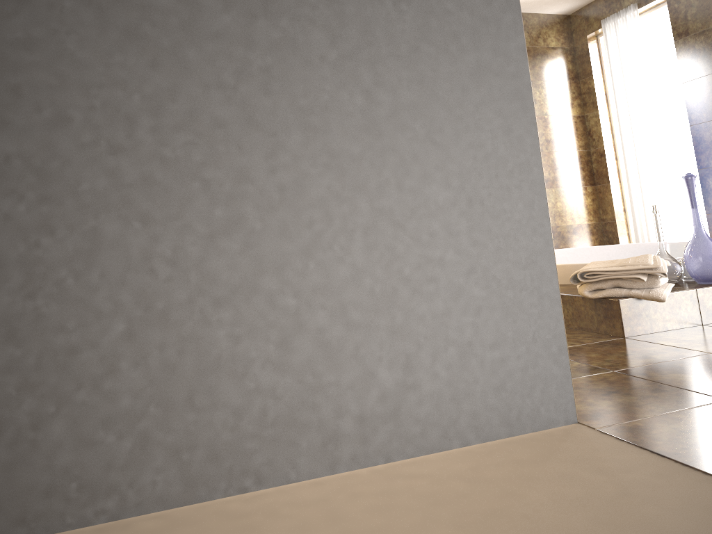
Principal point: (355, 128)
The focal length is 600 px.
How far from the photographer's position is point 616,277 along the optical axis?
2038mm

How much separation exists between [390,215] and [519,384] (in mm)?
416

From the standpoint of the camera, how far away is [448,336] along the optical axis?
3.74 feet

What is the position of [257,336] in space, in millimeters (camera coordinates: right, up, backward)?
(-169, -357, -1033)

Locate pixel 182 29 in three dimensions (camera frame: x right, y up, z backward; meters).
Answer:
(-0.32, 0.18, -1.10)

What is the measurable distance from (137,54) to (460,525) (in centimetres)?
89

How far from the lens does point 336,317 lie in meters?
1.08

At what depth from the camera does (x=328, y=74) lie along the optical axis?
1170 mm

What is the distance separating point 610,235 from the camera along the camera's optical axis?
575 centimetres

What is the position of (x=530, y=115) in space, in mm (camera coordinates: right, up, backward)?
(375, 28, -1295)

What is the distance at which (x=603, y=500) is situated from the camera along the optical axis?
85 centimetres

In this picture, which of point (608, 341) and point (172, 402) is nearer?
point (172, 402)

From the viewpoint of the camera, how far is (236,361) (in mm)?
1015

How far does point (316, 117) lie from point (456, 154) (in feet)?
0.98

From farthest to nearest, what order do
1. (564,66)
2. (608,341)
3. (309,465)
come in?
(564,66)
(608,341)
(309,465)

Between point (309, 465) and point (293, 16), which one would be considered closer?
point (309, 465)

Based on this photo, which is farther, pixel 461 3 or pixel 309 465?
pixel 461 3

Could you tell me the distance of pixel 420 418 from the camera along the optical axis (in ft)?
3.58

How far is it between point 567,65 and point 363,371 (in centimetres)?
558

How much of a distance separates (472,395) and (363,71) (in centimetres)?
65

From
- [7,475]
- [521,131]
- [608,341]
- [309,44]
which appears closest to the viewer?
[7,475]

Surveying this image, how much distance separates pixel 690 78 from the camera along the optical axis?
4864 mm

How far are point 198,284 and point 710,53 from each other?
4.83 metres
